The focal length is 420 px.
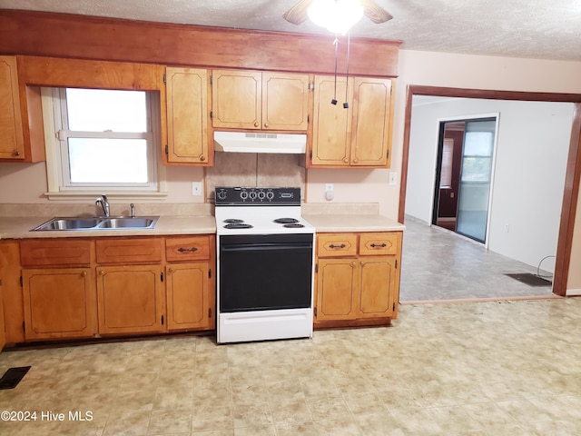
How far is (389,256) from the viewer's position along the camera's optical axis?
10.8 feet

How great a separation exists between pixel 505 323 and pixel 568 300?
113cm

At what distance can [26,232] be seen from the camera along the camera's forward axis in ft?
9.02

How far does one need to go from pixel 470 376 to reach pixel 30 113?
349 cm

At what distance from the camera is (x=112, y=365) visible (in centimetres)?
272

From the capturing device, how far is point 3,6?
2686 mm

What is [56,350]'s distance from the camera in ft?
9.53

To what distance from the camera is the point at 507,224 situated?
5633mm

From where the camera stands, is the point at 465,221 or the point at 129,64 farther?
the point at 465,221

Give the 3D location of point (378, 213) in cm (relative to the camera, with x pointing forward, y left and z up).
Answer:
(379, -79, 5)

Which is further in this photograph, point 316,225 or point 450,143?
point 450,143

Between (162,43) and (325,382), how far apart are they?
2549mm

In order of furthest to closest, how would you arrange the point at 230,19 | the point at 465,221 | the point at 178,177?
the point at 465,221, the point at 178,177, the point at 230,19

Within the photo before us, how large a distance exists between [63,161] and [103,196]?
0.45 meters

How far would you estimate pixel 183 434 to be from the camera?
2.10m

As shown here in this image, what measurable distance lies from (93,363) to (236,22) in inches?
98.1

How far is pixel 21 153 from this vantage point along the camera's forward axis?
9.64ft

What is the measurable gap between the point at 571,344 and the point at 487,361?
820 millimetres

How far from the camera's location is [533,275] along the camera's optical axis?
4871 millimetres

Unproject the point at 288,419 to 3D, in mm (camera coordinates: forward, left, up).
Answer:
(2238, 12, -1076)

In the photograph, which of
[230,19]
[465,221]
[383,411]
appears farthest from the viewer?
[465,221]

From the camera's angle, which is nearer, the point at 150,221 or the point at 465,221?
the point at 150,221

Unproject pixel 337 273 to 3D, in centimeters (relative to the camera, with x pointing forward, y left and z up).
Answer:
(320, -36, -43)
